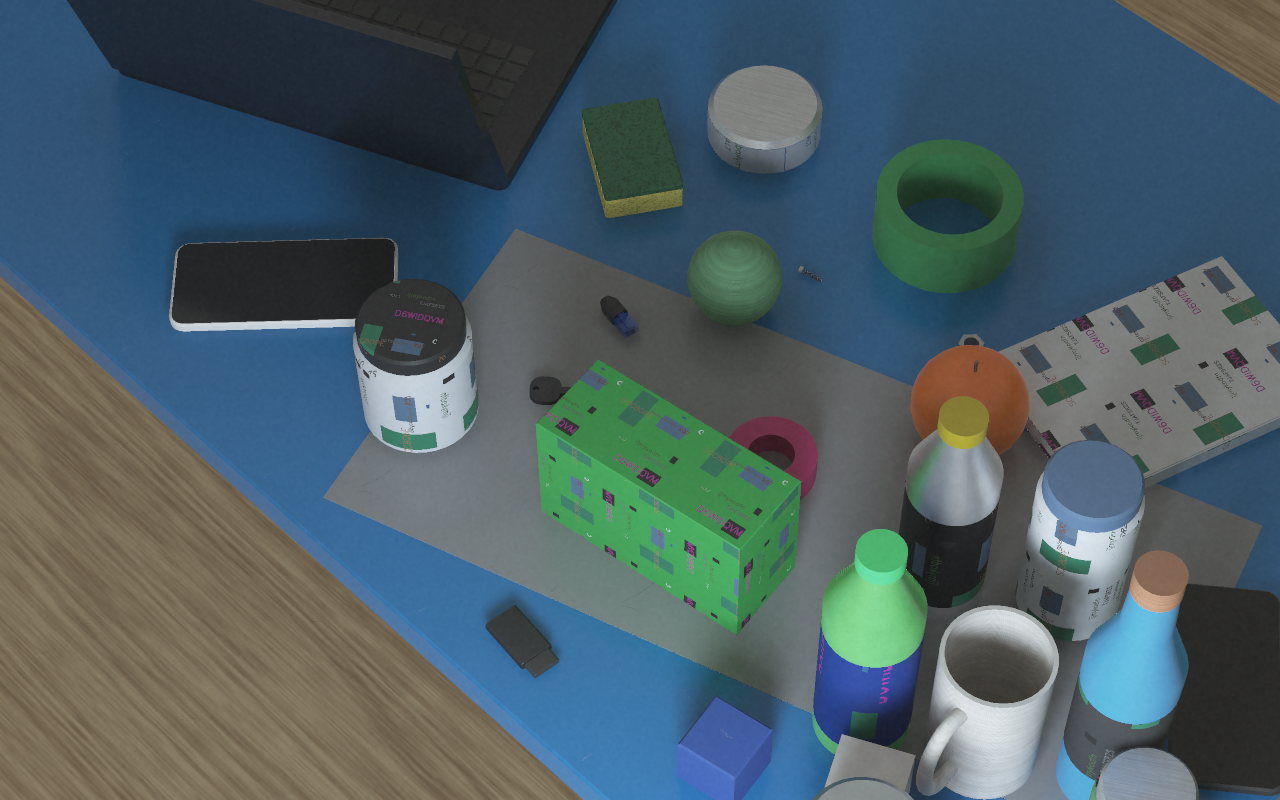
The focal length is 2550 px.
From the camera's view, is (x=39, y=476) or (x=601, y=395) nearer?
(x=601, y=395)

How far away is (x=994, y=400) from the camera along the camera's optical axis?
1684mm

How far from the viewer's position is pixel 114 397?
295.3 cm

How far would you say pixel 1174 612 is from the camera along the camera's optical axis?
142.2 centimetres

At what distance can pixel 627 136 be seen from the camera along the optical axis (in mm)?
1884

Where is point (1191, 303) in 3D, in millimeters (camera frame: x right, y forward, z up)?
(389, 1800, 68)

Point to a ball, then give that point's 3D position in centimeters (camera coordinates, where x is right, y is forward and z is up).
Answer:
(734, 277), at (6.5, 175.9, 8.5)

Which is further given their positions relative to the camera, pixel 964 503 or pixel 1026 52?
pixel 1026 52

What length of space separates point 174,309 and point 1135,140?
2.368 ft

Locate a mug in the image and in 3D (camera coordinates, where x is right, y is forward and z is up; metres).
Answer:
(977, 729), at (0.201, 1.519, -0.196)

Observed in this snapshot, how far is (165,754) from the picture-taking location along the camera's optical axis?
267.4cm

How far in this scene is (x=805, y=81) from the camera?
1.90 meters

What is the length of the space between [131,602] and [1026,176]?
1.29m

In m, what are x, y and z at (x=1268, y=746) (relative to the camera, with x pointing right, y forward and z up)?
(0.393, 1.596, -0.217)

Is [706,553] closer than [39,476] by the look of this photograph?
Yes

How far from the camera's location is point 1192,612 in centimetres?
165.5

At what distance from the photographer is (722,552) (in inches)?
62.68

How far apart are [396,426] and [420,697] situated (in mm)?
1040

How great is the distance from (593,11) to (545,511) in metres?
0.46
